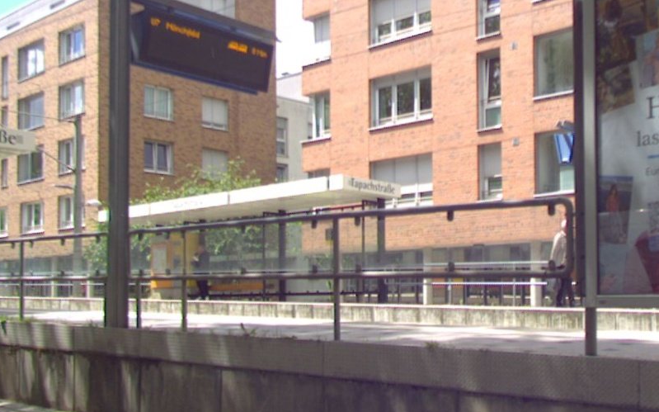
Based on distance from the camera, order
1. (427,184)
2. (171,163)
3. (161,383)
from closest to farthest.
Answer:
(161,383)
(427,184)
(171,163)

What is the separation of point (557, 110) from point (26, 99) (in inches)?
1301

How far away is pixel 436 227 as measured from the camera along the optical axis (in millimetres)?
25710

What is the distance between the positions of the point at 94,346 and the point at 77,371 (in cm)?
35

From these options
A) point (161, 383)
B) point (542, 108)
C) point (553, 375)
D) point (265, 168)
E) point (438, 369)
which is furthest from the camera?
point (265, 168)

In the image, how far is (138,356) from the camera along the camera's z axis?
7458 millimetres

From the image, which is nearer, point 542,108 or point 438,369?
point 438,369

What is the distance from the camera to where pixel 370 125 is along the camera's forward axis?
2823 cm

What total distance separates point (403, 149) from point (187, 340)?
67.4 ft

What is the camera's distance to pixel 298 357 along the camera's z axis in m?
5.92

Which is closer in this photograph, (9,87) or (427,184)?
(427,184)

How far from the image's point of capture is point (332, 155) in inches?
1155

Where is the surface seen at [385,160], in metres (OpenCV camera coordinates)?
(1.91, -1.46, 27.53)

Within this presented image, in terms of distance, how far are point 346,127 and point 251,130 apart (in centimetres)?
1918

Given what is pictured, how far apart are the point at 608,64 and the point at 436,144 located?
70.7ft

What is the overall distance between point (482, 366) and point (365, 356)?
0.95m

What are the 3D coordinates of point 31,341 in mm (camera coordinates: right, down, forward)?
(-3133, 1404, 8972)

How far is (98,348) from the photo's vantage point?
7963 millimetres

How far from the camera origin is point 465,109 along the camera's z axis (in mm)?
25253

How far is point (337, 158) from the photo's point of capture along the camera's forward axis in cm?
2917

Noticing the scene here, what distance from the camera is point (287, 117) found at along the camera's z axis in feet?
168

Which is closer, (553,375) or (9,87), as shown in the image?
(553,375)

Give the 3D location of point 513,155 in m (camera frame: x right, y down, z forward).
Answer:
(5.42, -1.44, 23.85)
